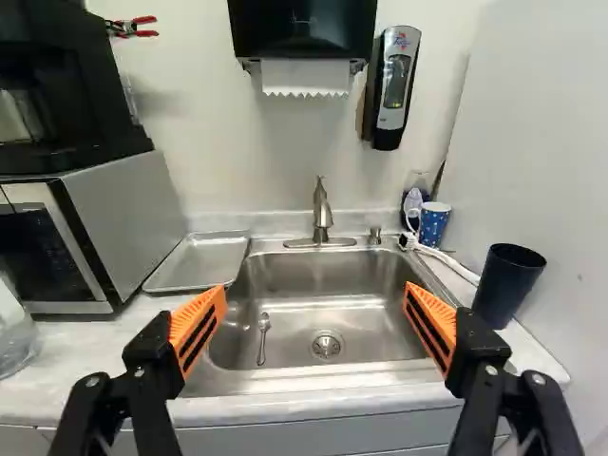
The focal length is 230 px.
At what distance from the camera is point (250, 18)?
17.20 inches

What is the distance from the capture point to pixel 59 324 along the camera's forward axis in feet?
1.639

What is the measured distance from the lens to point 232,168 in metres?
0.780

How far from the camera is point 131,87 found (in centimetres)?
65.1

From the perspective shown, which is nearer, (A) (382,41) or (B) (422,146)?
(A) (382,41)

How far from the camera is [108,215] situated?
487mm

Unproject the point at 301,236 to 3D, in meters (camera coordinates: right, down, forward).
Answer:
(-0.043, -0.004, 0.869)

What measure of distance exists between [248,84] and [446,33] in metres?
0.588

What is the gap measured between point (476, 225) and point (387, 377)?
0.481 meters

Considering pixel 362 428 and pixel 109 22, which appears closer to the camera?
pixel 362 428

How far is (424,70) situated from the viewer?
0.675 metres

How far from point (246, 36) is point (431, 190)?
2.334ft

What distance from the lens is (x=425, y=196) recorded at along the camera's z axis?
786 mm

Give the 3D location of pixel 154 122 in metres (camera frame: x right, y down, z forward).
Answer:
(-0.491, -0.357, 0.696)

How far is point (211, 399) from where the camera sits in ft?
1.213

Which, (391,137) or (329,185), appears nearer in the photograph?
(391,137)

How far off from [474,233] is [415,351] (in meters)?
0.370
